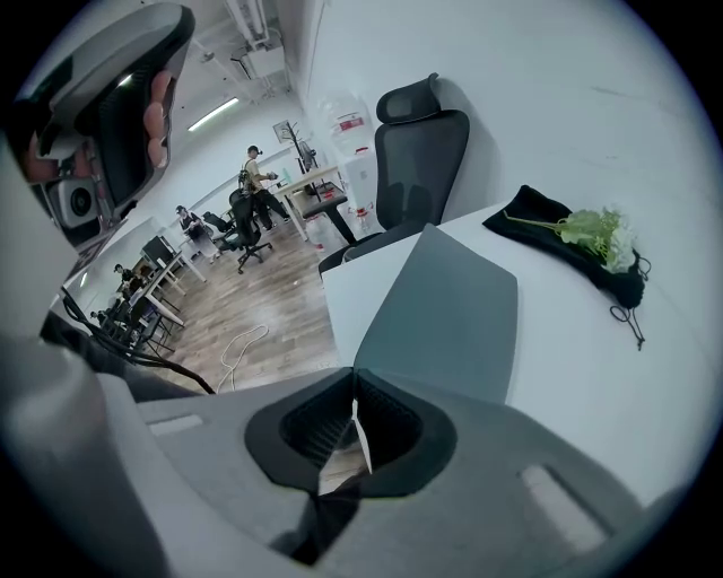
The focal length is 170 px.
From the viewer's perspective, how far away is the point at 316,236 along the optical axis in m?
1.522

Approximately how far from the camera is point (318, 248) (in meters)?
1.643

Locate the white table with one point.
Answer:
[586,362]

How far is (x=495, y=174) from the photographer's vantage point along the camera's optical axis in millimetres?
398

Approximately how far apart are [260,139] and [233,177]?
1.307 m

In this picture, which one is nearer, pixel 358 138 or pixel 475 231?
pixel 475 231

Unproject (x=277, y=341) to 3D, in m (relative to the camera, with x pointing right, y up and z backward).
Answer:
(-0.636, -0.439, -1.253)

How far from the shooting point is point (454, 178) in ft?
1.543

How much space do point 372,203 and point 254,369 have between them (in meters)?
1.543

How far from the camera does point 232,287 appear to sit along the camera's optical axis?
2.161 m

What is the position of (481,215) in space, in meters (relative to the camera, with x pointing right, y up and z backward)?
(0.284, 0.163, -0.324)

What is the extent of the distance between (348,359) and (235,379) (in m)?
1.477

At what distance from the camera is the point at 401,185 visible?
69.9 centimetres

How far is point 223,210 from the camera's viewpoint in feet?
13.634

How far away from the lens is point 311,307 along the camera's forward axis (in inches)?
54.86

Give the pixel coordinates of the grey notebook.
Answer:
[446, 312]

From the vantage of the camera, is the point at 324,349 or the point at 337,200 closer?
the point at 337,200

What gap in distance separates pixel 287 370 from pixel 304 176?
2291 mm

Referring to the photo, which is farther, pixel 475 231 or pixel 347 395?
pixel 475 231
